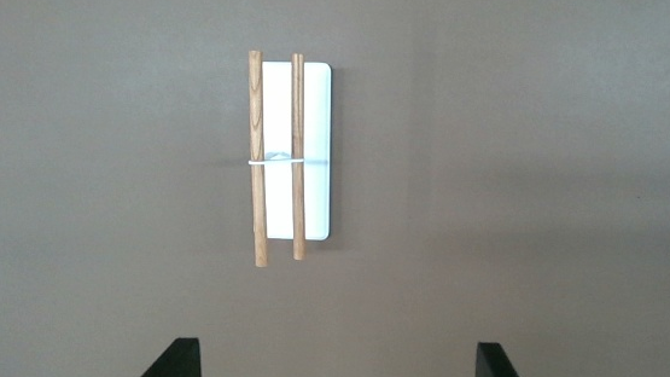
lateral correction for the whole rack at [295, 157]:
3.0 in left.
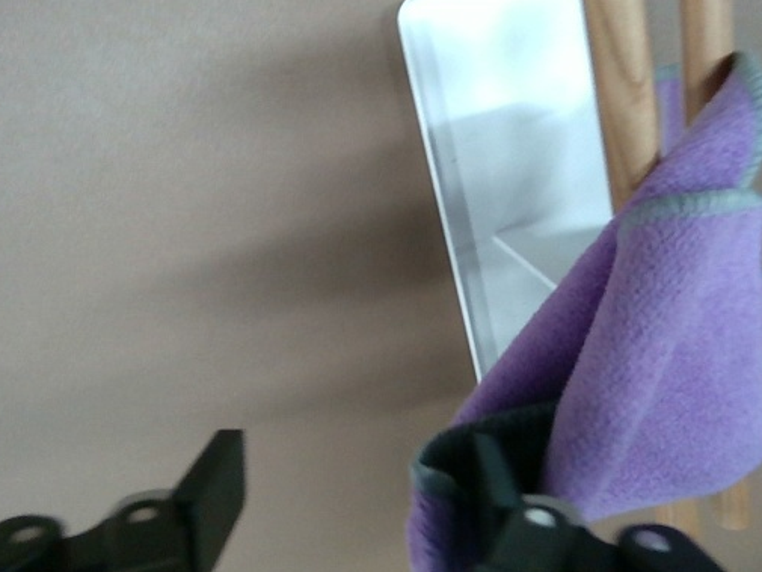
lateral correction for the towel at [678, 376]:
3.4 in right.
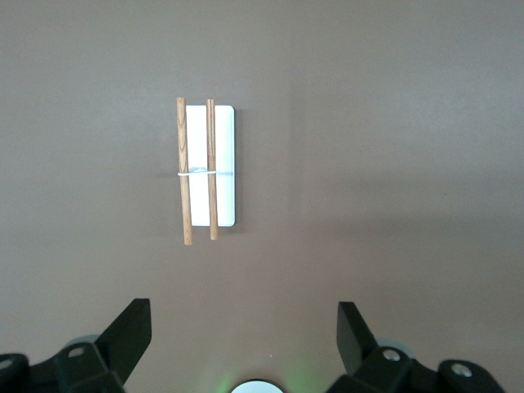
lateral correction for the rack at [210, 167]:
3.3 in left.
